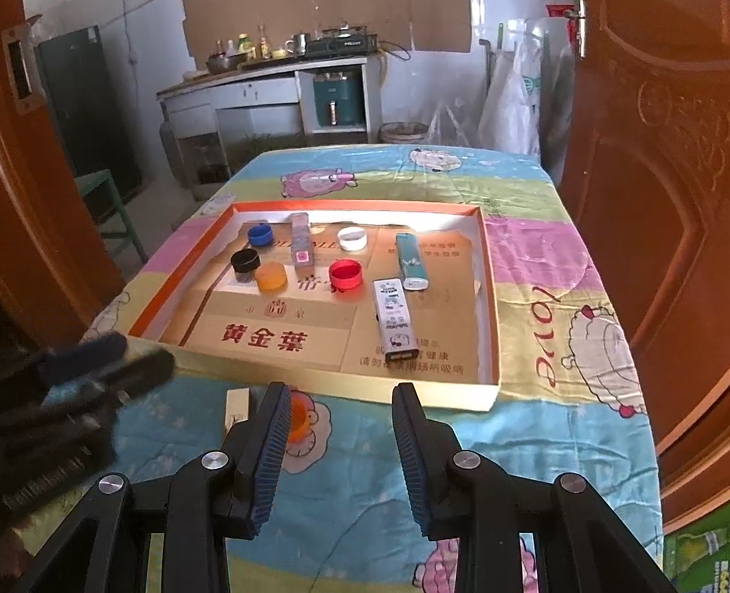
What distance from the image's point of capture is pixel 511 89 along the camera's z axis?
43.99 inches

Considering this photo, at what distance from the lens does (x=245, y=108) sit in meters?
1.700

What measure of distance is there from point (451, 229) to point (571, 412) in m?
0.234

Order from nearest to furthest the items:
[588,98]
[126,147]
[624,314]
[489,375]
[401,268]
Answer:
1. [489,375]
2. [401,268]
3. [624,314]
4. [588,98]
5. [126,147]

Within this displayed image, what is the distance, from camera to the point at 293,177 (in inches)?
21.36

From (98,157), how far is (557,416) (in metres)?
2.896

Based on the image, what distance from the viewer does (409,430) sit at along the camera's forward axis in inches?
3.71

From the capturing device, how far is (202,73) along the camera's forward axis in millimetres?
1569

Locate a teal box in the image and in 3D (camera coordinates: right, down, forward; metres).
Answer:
[410, 261], at (0.041, -0.032, 0.325)

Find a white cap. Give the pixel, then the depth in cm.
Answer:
(352, 238), 37.8 cm

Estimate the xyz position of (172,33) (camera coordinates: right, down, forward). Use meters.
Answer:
(-1.286, -1.829, 1.680)

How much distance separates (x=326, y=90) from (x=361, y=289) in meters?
1.619

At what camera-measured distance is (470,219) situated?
1.213 feet

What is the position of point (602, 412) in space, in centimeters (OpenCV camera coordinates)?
(17.8, 8.5, 21.2)

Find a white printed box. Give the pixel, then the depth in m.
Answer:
[393,318], 0.277 m

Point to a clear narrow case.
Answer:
(300,246)

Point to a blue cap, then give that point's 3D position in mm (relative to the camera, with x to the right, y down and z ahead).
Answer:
(259, 235), at (-121, -71, 396)

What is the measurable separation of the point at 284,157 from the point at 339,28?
4.014 ft

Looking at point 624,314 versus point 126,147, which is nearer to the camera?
point 624,314

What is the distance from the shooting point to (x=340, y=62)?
4.390 ft

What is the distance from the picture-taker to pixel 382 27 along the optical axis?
158.6 cm

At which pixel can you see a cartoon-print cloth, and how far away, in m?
(552,424), 0.212 m

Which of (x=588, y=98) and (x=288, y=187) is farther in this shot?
(x=588, y=98)
